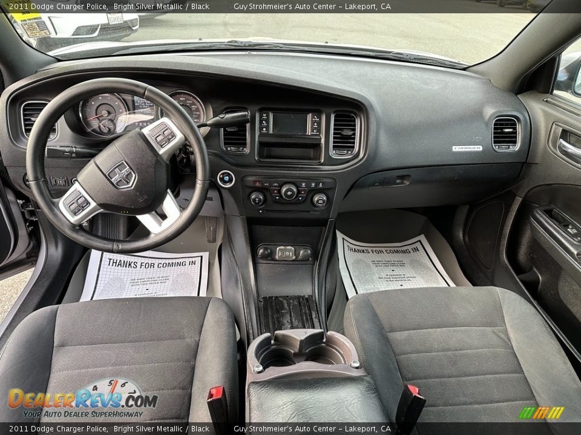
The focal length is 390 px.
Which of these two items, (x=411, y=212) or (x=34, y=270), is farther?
(x=411, y=212)

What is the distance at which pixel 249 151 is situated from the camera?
147 cm

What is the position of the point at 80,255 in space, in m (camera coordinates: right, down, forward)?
(-1.01, 0.18, 1.89)

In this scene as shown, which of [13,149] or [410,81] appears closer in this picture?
[13,149]

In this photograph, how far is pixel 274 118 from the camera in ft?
4.79

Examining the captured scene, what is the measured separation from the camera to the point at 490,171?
1697 mm

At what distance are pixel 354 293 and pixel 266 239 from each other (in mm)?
513

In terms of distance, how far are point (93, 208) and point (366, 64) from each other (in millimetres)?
1215

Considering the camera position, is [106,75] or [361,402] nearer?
[361,402]

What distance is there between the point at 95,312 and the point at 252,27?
1.42 meters

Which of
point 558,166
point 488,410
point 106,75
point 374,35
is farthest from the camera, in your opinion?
point 374,35

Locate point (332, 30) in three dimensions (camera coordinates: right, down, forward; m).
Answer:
(0.22, -0.97, 2.03)

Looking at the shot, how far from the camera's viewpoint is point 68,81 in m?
1.27

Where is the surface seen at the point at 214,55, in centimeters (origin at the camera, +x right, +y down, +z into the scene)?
(-32, -68, 163)

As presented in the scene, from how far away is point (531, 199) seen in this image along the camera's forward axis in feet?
5.64

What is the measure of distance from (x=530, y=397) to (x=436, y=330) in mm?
296

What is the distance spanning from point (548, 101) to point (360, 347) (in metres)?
1.30

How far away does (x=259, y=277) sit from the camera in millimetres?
1700

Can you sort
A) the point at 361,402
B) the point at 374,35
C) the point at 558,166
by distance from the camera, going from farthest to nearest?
the point at 374,35 → the point at 558,166 → the point at 361,402

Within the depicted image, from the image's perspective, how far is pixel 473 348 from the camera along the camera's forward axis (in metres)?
1.21

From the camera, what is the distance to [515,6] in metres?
1.59

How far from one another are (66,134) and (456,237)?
191 centimetres

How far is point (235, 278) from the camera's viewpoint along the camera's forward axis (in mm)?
1746
